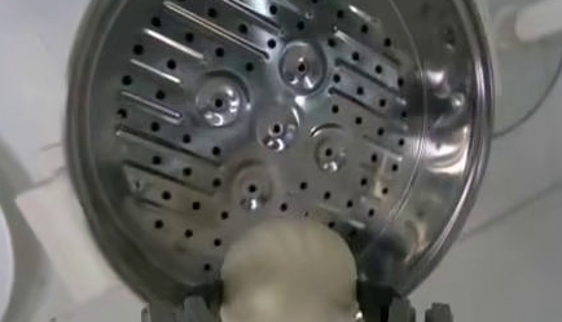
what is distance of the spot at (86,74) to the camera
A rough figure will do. Approx. 24 centimetres.
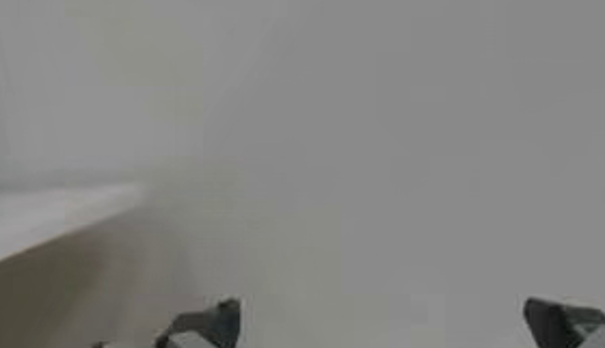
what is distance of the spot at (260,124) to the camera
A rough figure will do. Approx. 70 centimetres.
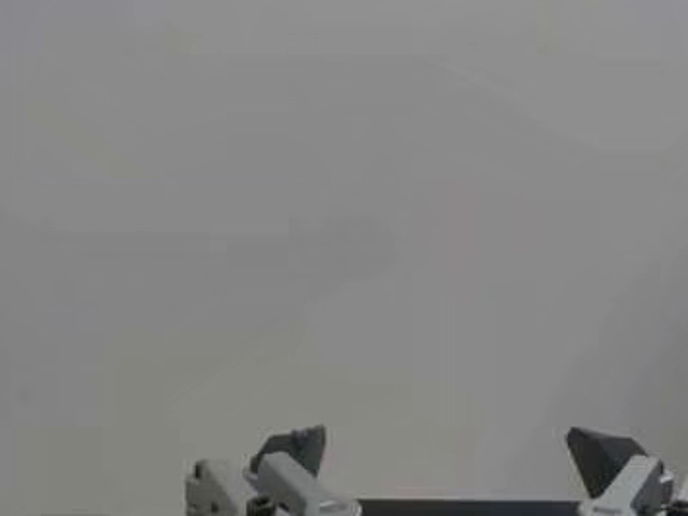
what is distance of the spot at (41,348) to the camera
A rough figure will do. Approx. 72 centimetres.
